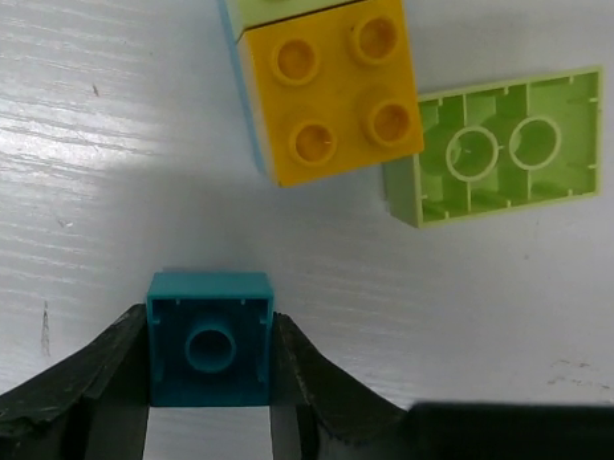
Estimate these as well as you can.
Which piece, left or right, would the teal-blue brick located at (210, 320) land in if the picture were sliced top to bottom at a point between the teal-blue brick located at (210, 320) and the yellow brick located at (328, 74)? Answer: left
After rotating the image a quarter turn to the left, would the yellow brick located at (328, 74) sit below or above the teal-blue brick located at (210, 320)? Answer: above
